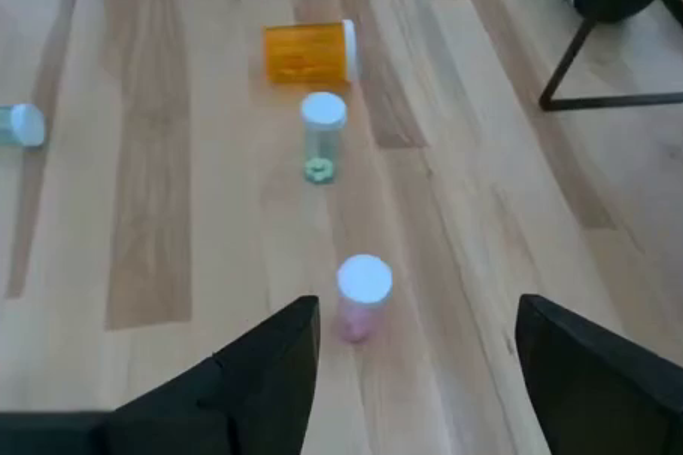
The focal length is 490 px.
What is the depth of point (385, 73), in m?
0.407
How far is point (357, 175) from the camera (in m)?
0.347
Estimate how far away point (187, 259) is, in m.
0.296
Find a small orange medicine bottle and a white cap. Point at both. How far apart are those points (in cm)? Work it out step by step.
Small orange medicine bottle: at (310, 50), depth ≈ 36.2 cm
White cap: at (363, 276), depth ≈ 23.7 cm
Difference across the image ≈ 16.2 cm
Depth difference = 36.2 - 23.7 = 12.5 cm
Distance = √(difference across the image² + depth difference²) = √(16.2² + 12.5²) = 20.5 cm
